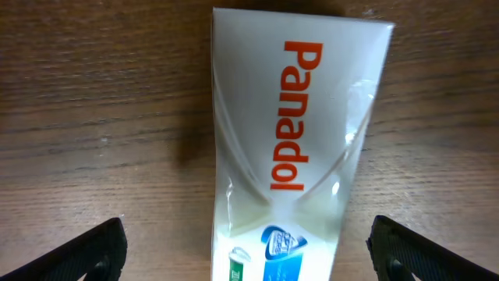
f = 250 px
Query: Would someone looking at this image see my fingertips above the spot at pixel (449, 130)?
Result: No.
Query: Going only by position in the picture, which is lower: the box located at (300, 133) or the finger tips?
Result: The finger tips.
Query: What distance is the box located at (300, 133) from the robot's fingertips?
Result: 43 millimetres.
